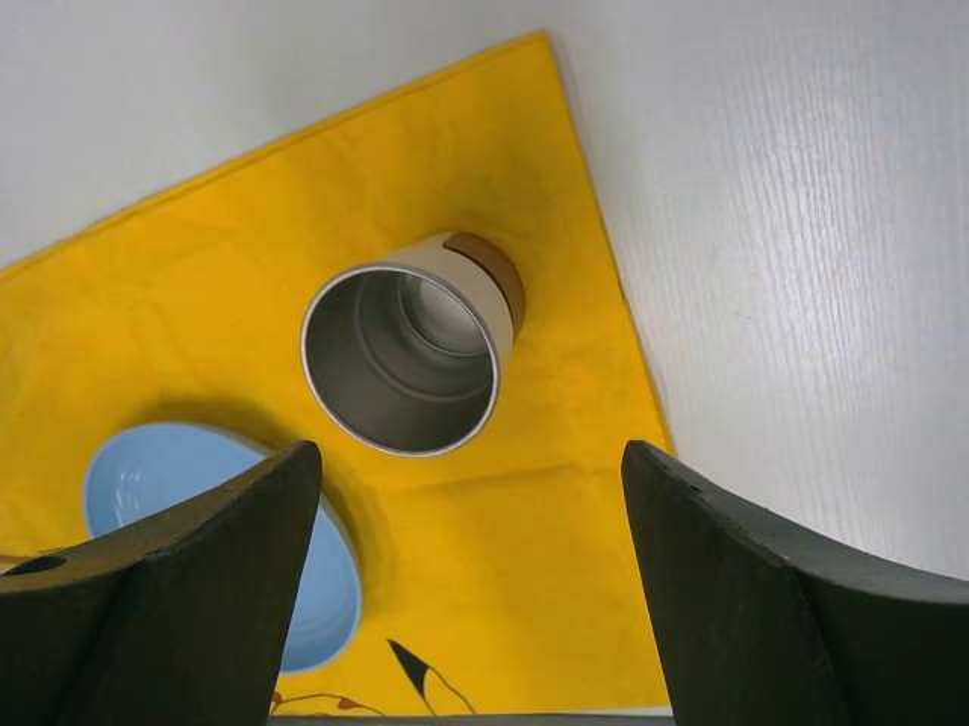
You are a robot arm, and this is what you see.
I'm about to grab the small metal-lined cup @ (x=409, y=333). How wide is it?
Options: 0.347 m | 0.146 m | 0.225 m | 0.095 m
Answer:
0.095 m
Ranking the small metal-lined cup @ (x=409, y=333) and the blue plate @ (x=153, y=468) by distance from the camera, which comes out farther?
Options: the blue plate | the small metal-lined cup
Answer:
the blue plate
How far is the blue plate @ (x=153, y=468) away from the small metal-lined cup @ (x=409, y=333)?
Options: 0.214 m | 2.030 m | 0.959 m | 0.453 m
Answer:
0.214 m
